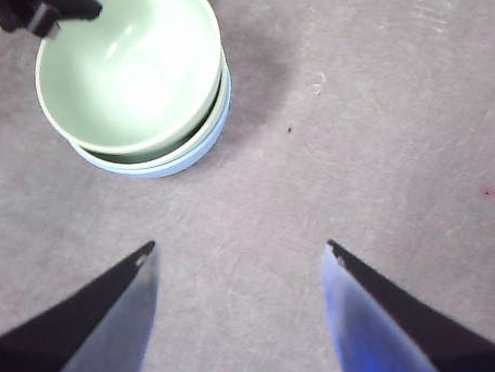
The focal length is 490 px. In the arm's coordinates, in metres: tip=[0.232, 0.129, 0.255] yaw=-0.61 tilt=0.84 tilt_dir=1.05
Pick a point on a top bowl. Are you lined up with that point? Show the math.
Top bowl: pixel (128, 79)
Where the gripper would land, going straight down: (269, 348)
Error right in the image ≈ -0.108 m
Error up in the image ≈ 0.193 m
Image right, in the arm's axes = (cos(yaw), sin(yaw)) = (cos(-0.61), sin(-0.61)) = (0.820, -0.573)
Image up, in the arm's axes = (-sin(yaw), cos(yaw)) = (0.573, 0.820)
Move = error right × image right + error up × image up = -0.108 × (0.820, -0.573) + 0.193 × (0.573, 0.820) = (0.022, 0.220) m
Target = tip + move = (0.232, 0.129) + (0.022, 0.220) = (0.254, 0.349) m
Distance to move = √(0.022² + 0.220²) = 0.221 m
Lined up (within 0.02 m)? 0.221 ≥ 0.02, so no
